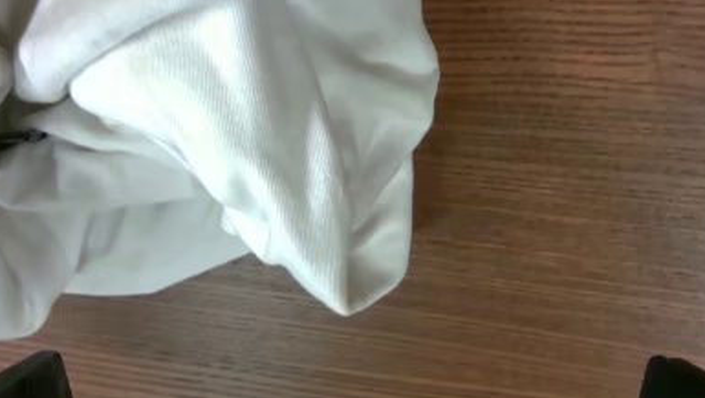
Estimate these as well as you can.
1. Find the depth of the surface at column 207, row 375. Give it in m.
It's about 0.269 meters away.
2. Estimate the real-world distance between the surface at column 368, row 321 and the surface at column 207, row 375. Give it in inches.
That's roughly 3.4 inches.
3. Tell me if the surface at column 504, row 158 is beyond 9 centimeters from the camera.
Yes.
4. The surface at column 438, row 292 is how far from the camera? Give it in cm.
Approximately 21.6 centimeters.
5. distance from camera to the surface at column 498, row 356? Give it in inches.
Around 8.8 inches.
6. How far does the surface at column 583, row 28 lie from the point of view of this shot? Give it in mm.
The depth is 160 millimeters.
